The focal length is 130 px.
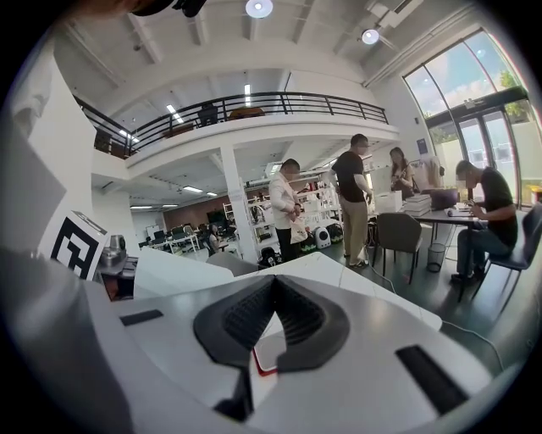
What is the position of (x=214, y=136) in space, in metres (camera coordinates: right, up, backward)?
(-1.153, 1.492, -2.126)

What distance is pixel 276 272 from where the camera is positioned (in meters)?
0.658

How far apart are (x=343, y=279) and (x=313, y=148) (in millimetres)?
4271

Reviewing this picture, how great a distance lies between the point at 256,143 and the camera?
7.843 ft

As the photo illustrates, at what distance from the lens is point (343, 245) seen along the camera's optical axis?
231.4 cm

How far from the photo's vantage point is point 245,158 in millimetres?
3572

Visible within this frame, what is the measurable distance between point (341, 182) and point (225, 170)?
196.2cm

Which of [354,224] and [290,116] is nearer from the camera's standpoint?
[354,224]

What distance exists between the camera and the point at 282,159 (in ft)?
13.320

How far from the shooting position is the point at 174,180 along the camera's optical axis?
360.1 centimetres

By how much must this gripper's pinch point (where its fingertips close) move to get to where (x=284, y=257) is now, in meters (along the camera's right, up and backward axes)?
(0.155, -0.544, -1.597)

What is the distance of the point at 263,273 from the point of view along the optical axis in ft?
2.226

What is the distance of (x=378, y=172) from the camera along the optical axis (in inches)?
151.18

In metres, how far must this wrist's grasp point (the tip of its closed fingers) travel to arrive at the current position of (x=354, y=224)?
1.795

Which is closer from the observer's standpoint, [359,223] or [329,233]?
[359,223]

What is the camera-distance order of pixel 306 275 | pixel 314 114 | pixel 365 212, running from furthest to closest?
1. pixel 314 114
2. pixel 365 212
3. pixel 306 275

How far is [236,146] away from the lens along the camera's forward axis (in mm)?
2313

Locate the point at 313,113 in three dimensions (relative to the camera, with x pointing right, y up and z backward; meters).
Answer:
(1.005, 2.567, -2.684)

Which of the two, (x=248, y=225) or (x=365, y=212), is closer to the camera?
(x=365, y=212)

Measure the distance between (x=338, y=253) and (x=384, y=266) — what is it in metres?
0.932

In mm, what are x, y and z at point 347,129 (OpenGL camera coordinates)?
(1796, 2074, -2541)

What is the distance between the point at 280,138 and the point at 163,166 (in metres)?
2.542

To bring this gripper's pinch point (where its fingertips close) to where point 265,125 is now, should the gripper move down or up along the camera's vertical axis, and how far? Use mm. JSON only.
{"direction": "up", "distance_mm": 1807}

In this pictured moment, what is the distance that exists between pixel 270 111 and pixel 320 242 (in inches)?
121.16

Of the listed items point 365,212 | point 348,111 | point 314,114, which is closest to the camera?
point 365,212

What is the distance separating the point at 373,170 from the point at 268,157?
3980 mm

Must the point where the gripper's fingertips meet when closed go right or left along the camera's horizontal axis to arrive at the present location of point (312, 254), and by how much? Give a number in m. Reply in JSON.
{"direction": "right", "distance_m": 0.248}
